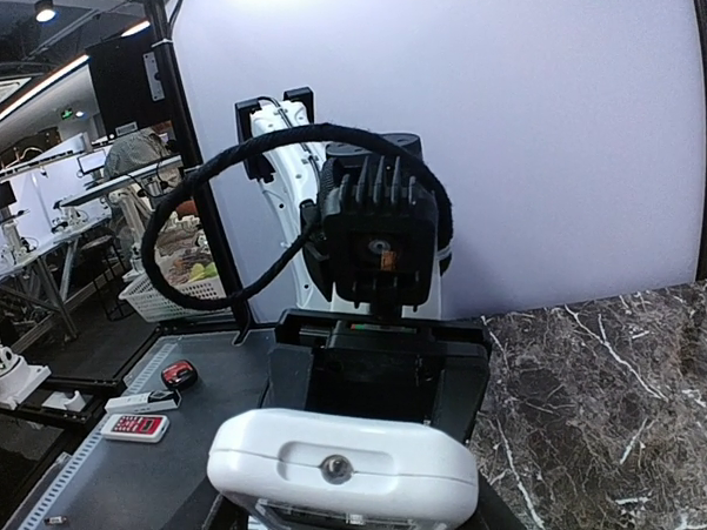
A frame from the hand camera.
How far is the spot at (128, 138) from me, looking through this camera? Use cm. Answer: Approx. 83.9 cm.
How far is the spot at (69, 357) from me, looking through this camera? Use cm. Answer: Approx. 236.2 cm.
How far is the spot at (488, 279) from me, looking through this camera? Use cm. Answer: Approx. 71.6 cm.
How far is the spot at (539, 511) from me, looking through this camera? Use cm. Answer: Approx. 34.0 cm.
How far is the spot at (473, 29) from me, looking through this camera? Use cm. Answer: Approx. 56.1 cm.
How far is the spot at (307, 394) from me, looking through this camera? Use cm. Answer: Approx. 15.4 cm.
